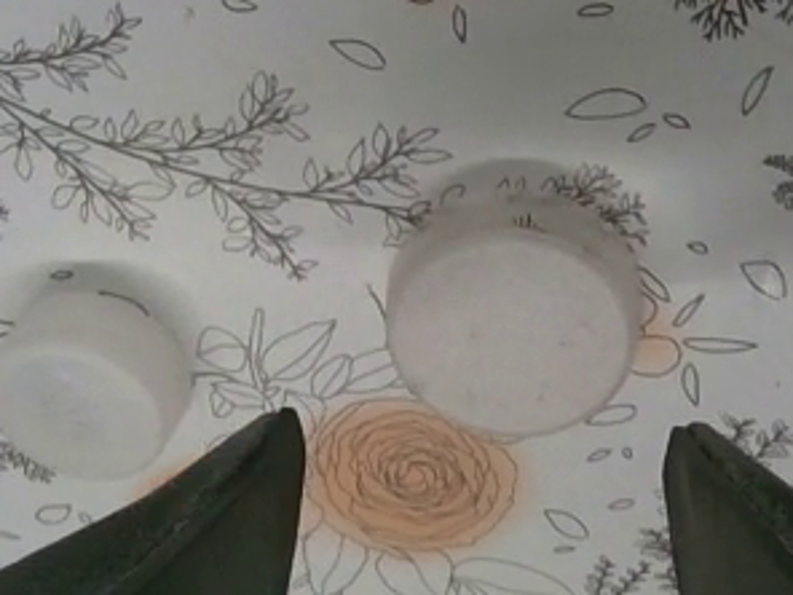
Find the true width of the white cap at column 89, row 384. I need it in cm. A rough figure will do. Digits only.

3

Find the distance between the white cap at column 89, row 384 and the camera. I need it in cm. A rough figure will do. Digits only.

17

